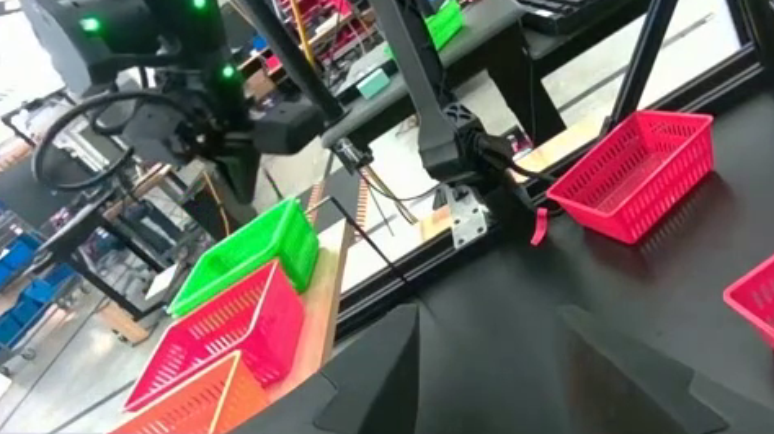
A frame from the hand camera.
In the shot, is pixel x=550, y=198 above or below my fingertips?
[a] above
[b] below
a
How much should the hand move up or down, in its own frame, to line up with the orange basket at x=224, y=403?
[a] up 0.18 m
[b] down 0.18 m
b
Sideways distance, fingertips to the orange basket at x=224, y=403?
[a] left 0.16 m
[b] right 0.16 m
a
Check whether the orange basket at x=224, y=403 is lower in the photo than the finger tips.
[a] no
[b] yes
b
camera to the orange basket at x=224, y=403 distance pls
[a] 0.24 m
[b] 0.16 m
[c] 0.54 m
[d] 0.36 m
d
